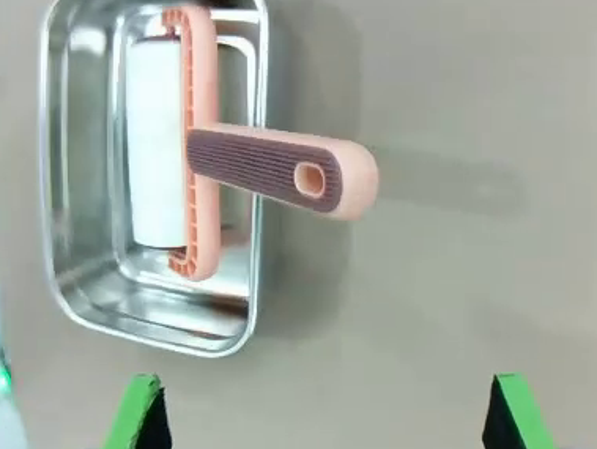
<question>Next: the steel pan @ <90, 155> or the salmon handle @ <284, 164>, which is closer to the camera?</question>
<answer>salmon handle</answer>
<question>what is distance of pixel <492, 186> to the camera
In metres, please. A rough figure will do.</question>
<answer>0.27</answer>
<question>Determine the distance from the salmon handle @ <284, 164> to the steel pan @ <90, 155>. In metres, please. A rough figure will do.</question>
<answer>0.17</answer>
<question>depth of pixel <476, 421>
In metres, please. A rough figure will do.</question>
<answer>0.30</answer>
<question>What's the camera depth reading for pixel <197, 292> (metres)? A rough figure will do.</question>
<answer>0.32</answer>
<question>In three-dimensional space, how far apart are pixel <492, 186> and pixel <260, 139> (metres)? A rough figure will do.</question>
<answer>0.13</answer>
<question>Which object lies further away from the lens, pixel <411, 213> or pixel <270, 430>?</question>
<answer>pixel <270, 430></answer>
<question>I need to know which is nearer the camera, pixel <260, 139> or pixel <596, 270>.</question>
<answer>pixel <260, 139></answer>
